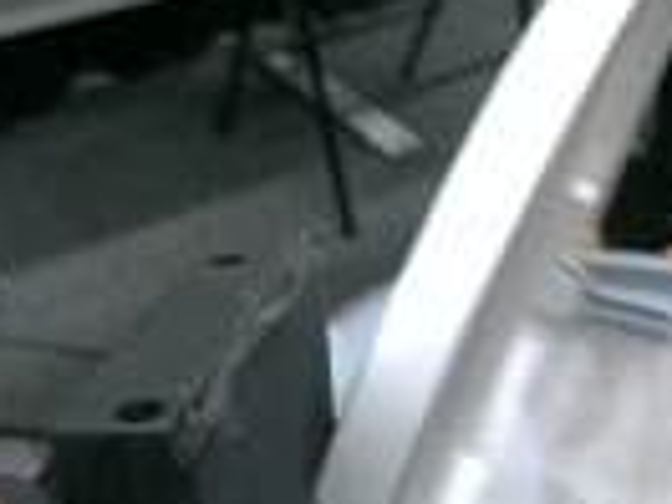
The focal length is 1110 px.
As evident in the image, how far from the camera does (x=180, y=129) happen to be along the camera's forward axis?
228.7 cm

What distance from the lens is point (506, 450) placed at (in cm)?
25.0

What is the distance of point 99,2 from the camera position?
6.795 ft

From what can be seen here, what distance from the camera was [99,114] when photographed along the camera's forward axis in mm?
2351

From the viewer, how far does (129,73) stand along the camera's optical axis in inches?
97.68

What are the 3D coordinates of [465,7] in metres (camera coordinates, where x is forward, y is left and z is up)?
(2.580, -0.307, 0.560)

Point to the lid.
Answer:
(557, 236)

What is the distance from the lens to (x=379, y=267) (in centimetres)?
185.2

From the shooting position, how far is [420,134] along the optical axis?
218.0cm

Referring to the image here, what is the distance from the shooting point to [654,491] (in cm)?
26.2

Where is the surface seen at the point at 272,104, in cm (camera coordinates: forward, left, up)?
(236.2, 11.5, 29.8)
